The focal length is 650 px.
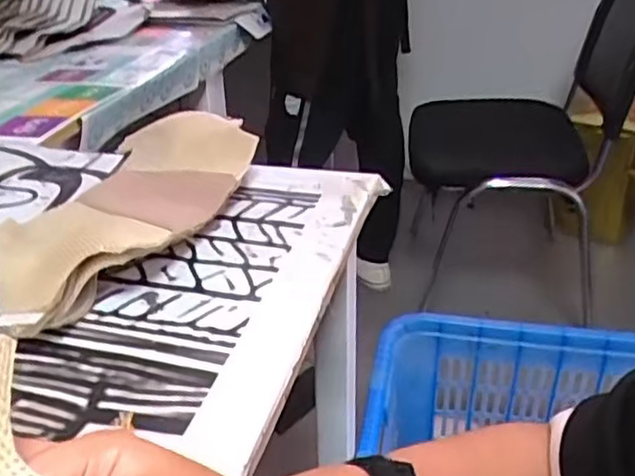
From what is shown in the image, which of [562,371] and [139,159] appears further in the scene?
[562,371]

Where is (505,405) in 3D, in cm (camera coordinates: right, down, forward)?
(32.3, 28.9, 114.9)

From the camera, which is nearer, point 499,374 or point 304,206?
point 304,206

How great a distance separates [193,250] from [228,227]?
4.9cm

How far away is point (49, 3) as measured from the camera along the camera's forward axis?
1.46m

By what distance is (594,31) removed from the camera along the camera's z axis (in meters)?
1.91

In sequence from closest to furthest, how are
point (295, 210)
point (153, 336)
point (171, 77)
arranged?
point (153, 336) < point (295, 210) < point (171, 77)

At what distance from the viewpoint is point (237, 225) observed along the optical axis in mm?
572

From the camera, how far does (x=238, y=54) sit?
1.55 meters

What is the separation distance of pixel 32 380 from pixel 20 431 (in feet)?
0.14

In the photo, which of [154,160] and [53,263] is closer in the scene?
[53,263]

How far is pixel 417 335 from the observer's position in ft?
3.57

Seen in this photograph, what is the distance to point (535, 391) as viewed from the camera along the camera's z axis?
1.10 metres

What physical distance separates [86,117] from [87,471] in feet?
2.51

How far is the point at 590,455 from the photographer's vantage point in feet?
1.03

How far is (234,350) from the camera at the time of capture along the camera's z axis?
0.42 m

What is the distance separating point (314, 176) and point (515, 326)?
575 millimetres

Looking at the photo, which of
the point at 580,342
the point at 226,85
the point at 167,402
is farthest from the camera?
the point at 226,85

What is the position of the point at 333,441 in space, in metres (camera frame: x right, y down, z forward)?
(0.019, 0.235, 0.756)

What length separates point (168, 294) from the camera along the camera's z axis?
1.575ft

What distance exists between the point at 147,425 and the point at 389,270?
162.3 centimetres

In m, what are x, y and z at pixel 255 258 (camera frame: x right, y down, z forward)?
(-0.050, 0.016, 0.526)

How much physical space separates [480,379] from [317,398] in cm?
48.4
